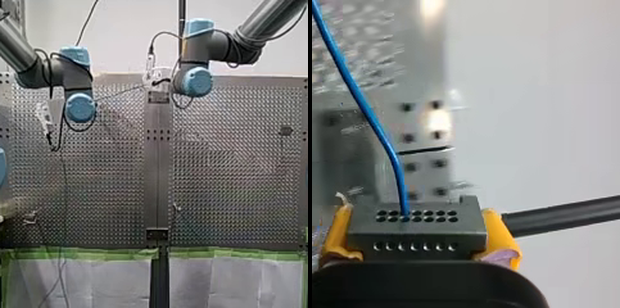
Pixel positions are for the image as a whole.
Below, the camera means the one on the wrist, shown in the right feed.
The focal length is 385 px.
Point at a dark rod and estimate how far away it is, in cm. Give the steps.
Pixel: (586, 208)
Edges: (591, 200), (595, 222)
Size in the image = √((595 − 591)² + (222 − 200)²) = 22 px
Actual size ≈ 2.6 cm
Distance from the camera = focal length × actual size ÷ size in the image = 385 × 2.6 ÷ 22 = 45.5 cm
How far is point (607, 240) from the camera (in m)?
0.488
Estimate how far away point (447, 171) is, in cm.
40.0
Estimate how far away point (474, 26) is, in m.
0.398
